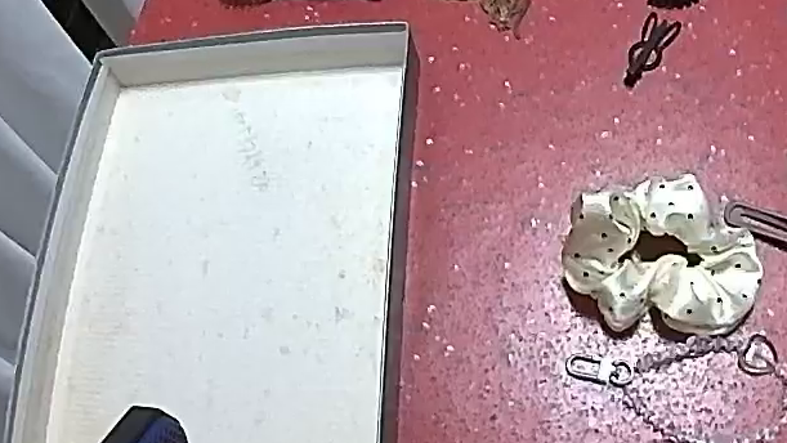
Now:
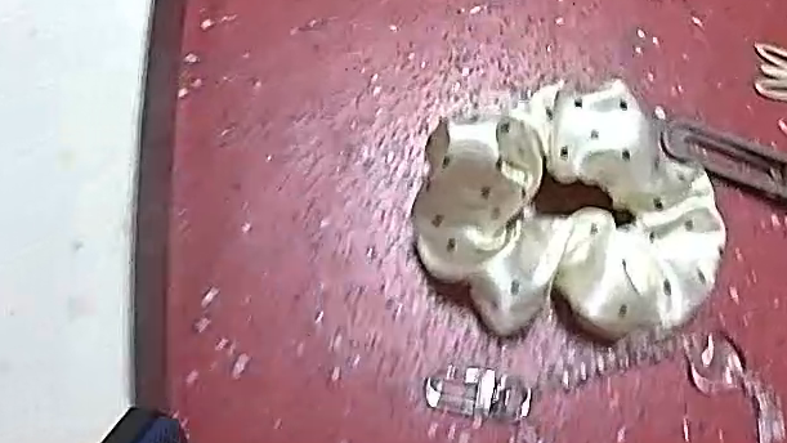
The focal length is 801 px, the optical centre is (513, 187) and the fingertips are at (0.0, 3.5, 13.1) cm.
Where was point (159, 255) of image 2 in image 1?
[400, 283]
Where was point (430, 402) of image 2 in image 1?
[570, 374]
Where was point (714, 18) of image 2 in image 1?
[763, 136]
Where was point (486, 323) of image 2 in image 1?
[606, 325]
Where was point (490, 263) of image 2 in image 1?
[606, 280]
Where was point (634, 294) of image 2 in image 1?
[698, 303]
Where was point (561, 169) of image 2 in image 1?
[652, 227]
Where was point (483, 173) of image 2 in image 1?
[601, 223]
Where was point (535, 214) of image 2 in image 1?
[638, 258]
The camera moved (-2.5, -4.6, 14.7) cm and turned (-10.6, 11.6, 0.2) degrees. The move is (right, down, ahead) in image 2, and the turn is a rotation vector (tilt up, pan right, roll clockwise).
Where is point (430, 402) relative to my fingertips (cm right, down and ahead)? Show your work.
Match in image 1: (570, 374)
Lens distortion: small
Without the rotation = (570, 374) rotated by (10.6, -11.6, -0.2) degrees = (408, 223)
Shift in y = 223 − 402 = -179 px
Pixels from centre = 223 − 187 = 36 px
Depth = (focal length × move down − pixels from centre × move ahead) / shift = (801 × (-4.6) − 36 × 14.7) / (-179) = (-3684.6 − 529.2) / (-179) = -4213.8 / (-179) = 23.5 cm
Right of the camera ≈ -2.5 cm
Down from the camera ≈ 6.5 cm
From the fingertips = (right, down, depth) − fingertips = (-2.5, 6.5, 23.5) − (0.0, 3.5, 13.1) = (-2.5, 3.0, 10.4) cm
Between the fingers? no
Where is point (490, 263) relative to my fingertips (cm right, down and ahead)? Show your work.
Match in image 1: (606, 280)
Lens distortion: small
Without the rotation = (606, 280) rotated by (10.6, -11.6, -0.2) degrees = (443, 131)
Shift in y = 131 − 263 = -132 px
Pixels from centre = 131 − 187 = -56 px
Depth = (focal length × move down − pixels from centre × move ahead) / shift = (801 × (-4.6) − (-56) × 14.7) / (-132) = (-3684.6 − (-823.2)) / (-132) = -2861.4 / (-132) = 21.7 cm
Right of the camera = (x − centre x) × depth / focal length = (490 − 513) × 21.7 / 801 = -0.6 cm
Down from the camera = (y − centre y) × depth / focal length = (263 − 187) × 21.7 / 801 = 2.1 cm
From the fingertips = (right, down, depth) − fingertips = (-0.6, 2.1, 21.7) − (0.0, 3.5, 13.1) = (-0.6, -1.4, 8.6) cm
Between the fingers? no
